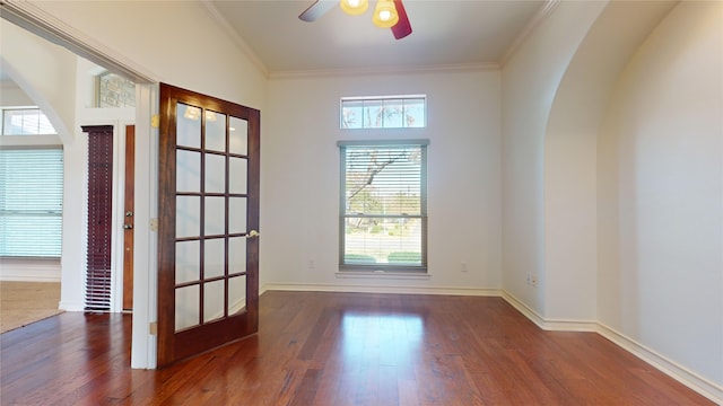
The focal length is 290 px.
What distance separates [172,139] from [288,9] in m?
1.70

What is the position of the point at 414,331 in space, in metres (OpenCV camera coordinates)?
(0.52, 1.27, 2.83)

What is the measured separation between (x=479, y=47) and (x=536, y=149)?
1481mm

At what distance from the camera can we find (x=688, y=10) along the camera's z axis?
6.45 ft

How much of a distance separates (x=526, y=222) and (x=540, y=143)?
888 mm

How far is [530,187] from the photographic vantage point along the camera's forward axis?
317 cm

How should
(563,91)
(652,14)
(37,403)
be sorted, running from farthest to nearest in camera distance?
(563,91), (652,14), (37,403)

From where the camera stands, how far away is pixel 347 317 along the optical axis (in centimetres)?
316

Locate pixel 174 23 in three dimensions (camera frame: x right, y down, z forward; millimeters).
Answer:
(-1531, -1475, 2342)

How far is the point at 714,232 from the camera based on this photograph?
5.91 feet

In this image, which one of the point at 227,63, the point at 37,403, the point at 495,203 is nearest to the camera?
the point at 37,403

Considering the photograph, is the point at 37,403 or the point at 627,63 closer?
the point at 37,403

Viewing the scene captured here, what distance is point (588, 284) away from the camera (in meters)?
2.83

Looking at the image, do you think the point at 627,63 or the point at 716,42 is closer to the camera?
the point at 716,42

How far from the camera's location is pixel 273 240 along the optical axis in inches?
166

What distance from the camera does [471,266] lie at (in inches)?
157

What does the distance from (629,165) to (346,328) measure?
295cm

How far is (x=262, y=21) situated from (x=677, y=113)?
12.0 ft

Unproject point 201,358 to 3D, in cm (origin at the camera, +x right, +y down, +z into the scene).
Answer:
(-129, 125, 231)

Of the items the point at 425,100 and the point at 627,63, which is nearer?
the point at 627,63

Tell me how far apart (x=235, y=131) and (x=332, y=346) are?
2.15m

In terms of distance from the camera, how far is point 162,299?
216 centimetres

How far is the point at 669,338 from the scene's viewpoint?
2102 mm
